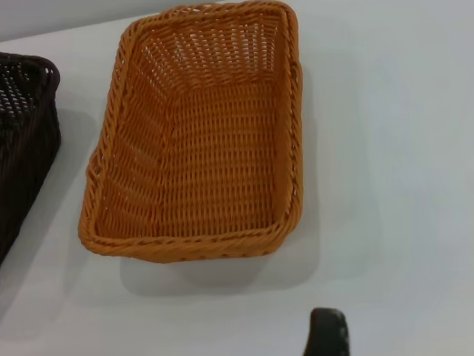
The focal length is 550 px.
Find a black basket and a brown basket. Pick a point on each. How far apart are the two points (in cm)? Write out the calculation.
Black basket: pixel (22, 127), depth ≈ 57.7 cm
Brown basket: pixel (196, 166), depth ≈ 60.3 cm
Gap across the image ≈ 17.9 cm
Depth gap = 60.3 − 57.7 = 2.6 cm
Straight-line distance = √(gap across the image² + depth gap²) = √(17.9² + 2.6²) = 18.1 cm
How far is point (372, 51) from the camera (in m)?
0.649
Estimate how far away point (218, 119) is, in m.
0.637
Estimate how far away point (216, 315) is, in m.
0.507
